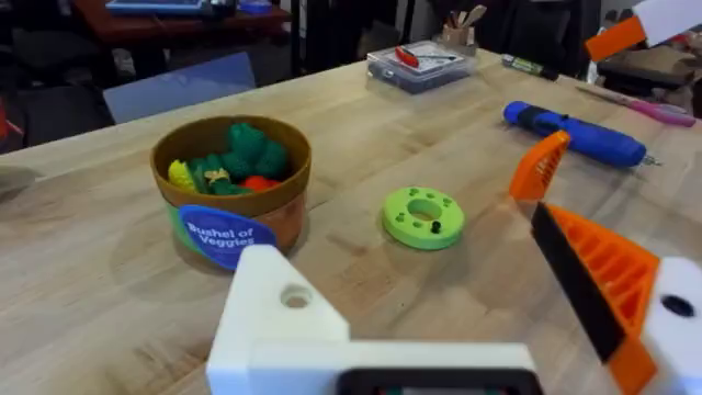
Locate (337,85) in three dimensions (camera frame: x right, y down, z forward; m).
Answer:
(-0.020, -0.220, 0.754)

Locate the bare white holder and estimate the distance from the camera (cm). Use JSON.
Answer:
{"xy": [274, 318], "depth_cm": 10.1}

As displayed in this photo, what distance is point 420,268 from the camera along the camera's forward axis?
0.396 m

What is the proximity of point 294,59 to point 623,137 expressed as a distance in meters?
2.587

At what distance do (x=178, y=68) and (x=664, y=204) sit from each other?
5.216 ft

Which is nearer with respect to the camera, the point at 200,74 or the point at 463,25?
the point at 463,25

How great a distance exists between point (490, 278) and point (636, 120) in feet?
1.850

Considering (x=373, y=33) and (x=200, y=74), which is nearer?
(x=200, y=74)

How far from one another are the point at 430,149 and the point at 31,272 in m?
0.484

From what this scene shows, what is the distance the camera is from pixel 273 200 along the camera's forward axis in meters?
0.322

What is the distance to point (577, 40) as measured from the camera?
138.3 cm

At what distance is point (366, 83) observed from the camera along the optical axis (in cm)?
77.1

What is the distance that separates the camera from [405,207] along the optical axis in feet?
1.437

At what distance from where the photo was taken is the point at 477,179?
0.533 meters

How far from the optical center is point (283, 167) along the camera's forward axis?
0.394 metres

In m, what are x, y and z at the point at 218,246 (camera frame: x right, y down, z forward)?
(-0.109, 0.038, 0.338)

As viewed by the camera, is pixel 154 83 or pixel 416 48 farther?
pixel 154 83

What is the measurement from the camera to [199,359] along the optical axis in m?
0.303
